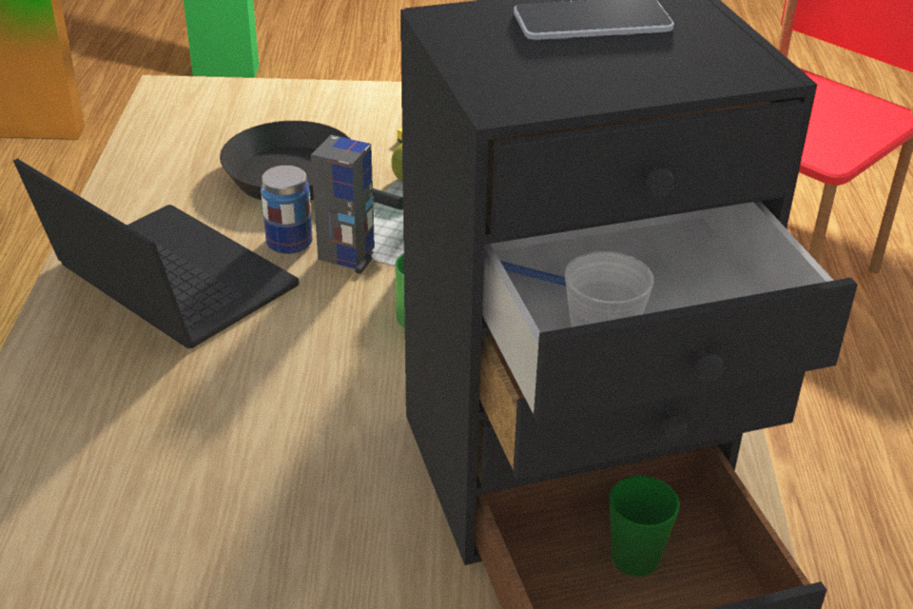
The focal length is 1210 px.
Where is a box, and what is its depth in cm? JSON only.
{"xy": [343, 200], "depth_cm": 187.2}
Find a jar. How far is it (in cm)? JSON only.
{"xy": [286, 209], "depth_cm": 191.9}
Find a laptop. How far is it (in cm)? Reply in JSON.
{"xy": [135, 268], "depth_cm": 172.2}
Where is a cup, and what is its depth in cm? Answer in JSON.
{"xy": [645, 508], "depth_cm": 144.6}
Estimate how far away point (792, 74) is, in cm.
120.2
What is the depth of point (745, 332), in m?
1.14
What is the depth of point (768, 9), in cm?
452.9
